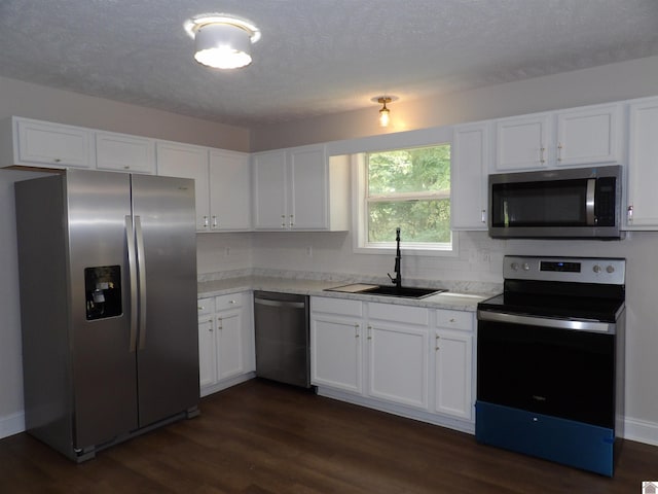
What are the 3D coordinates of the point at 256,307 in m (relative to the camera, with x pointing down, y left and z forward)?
(0.53, 0.64, 4.27)

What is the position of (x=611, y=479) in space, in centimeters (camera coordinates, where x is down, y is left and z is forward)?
(127, -155, 264)

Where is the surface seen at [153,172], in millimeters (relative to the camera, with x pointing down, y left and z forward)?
(-592, 1393, 3826)

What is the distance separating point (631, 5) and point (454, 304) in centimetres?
187

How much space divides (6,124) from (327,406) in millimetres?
2955

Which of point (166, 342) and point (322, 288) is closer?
point (166, 342)

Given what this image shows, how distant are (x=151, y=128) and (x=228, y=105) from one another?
73cm

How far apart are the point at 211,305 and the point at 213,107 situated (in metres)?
1.67

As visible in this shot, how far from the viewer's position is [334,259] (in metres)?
4.55

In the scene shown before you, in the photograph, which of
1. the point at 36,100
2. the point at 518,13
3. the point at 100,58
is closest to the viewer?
the point at 518,13

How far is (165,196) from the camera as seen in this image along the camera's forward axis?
335cm

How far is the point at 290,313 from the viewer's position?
4.03m

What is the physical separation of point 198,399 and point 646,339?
10.2ft

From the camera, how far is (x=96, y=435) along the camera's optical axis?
3002 millimetres

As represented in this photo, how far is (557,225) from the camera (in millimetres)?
2949

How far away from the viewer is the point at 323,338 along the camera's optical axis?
12.7 ft

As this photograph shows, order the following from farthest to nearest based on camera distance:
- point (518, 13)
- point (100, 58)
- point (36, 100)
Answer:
1. point (36, 100)
2. point (100, 58)
3. point (518, 13)

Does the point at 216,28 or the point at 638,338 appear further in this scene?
the point at 638,338

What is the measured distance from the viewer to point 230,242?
491cm

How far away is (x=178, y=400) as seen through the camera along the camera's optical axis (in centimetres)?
347

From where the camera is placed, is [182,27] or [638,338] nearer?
[182,27]

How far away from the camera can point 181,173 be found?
159 inches

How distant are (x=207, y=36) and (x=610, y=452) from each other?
3040mm
